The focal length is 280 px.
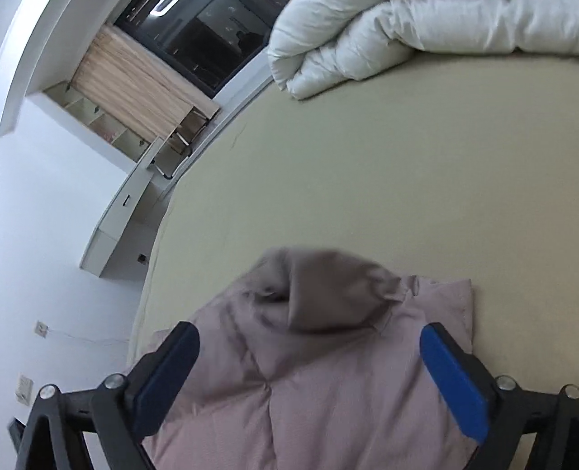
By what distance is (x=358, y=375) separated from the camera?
8.44 inches

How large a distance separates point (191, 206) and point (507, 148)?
941 millimetres

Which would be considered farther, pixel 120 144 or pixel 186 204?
pixel 120 144

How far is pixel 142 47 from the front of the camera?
6.352 ft

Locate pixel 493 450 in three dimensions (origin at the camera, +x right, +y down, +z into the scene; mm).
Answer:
(45, 48, 35)

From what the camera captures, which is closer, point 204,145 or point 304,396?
point 304,396

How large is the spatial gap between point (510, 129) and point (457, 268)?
0.634ft

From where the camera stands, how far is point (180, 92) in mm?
2278

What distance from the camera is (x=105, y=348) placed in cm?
147.0

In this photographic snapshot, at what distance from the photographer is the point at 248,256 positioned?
1.575 ft

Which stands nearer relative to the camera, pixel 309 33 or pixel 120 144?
pixel 309 33

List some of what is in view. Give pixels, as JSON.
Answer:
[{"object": "hood", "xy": [329, 289]}]

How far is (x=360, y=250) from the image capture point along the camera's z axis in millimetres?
307

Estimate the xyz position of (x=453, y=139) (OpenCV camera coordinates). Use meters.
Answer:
(0.204, -0.123, 0.291)

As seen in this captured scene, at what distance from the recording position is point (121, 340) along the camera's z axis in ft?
5.28

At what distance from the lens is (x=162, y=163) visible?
7.515 feet

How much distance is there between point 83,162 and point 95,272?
0.98 m

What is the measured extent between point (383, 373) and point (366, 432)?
0.175 feet
